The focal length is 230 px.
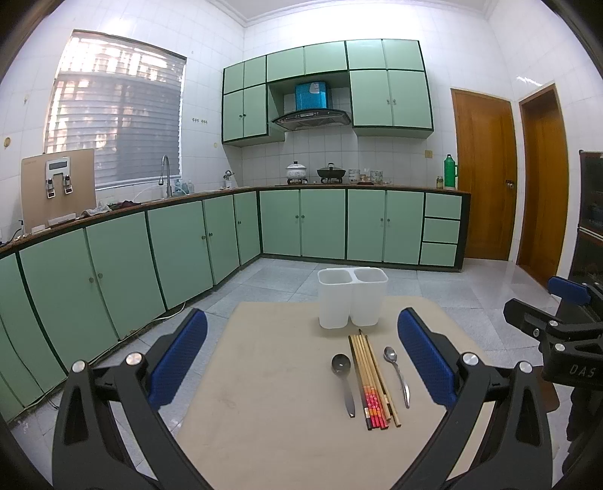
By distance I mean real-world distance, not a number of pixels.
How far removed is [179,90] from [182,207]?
141.7 centimetres

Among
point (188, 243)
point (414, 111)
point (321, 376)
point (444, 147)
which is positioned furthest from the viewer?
point (444, 147)

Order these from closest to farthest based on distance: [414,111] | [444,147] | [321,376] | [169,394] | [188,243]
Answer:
[169,394] < [321,376] < [188,243] < [414,111] < [444,147]

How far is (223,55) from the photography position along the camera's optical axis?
2.134 meters

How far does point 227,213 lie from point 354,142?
163.1 centimetres

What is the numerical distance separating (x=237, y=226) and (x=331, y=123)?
1553mm

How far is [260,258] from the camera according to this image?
8.517 feet

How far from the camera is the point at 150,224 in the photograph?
119.3 centimetres

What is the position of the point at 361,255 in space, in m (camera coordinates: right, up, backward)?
(0.569, -0.085, -2.215)

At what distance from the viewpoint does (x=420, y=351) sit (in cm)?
8.4

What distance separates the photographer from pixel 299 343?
46.1 centimetres

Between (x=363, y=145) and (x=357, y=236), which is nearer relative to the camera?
(x=357, y=236)

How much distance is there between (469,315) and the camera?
1.238 m

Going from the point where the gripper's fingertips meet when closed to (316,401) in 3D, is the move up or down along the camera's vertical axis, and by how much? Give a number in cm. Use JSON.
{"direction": "down", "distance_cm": 21.4}

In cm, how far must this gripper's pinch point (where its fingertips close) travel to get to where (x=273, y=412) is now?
27.8

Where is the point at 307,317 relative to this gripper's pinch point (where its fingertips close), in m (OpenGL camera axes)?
(0.012, -0.141, -0.430)

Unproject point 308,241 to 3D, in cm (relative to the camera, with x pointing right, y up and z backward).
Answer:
(5.2, 5.0, -237.3)

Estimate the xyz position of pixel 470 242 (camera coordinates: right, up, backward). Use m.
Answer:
(2.012, 0.050, -2.259)

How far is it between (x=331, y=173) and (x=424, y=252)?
1217 mm

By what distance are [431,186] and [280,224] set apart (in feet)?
5.777

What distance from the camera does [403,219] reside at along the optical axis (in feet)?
6.468

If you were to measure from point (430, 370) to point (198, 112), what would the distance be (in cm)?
274.9

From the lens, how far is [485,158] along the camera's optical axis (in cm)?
191.9

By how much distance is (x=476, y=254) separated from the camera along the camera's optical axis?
226.0 cm

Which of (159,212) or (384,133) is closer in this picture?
(159,212)

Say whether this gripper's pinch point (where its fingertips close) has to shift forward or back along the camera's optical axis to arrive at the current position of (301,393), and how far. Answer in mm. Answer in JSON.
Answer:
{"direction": "forward", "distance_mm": 199}
